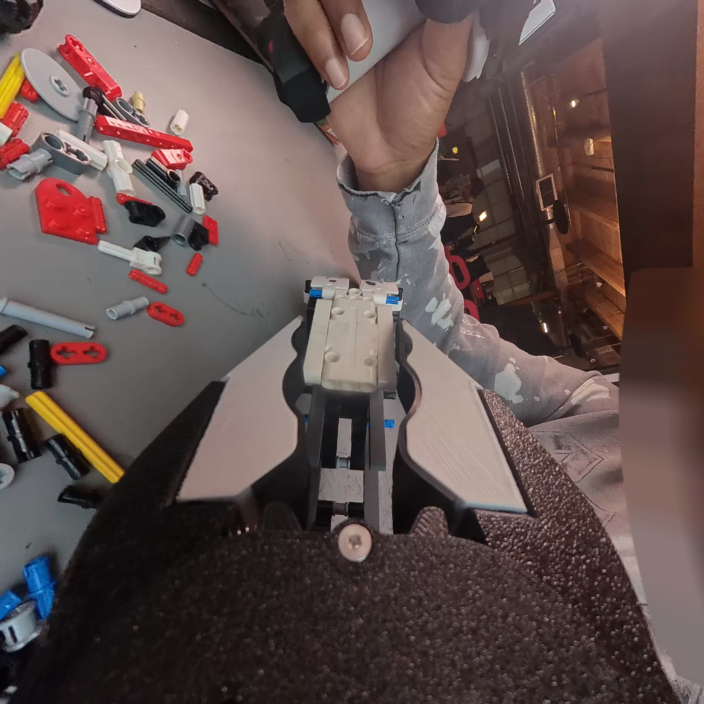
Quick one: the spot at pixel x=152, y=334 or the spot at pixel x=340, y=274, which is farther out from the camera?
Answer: spot at pixel x=340, y=274
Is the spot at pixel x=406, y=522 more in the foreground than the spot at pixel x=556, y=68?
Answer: yep
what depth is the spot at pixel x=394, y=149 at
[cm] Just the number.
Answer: 20.3
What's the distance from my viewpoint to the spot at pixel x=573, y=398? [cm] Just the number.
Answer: 35.8
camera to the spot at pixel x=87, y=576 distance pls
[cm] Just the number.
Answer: 5.0
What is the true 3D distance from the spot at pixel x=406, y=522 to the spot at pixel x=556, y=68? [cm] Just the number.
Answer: 628.7
